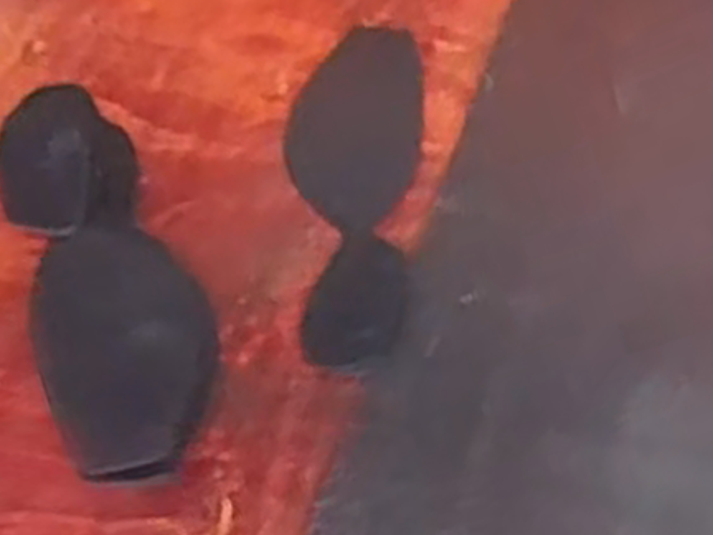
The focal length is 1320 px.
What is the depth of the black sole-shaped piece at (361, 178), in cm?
58.7
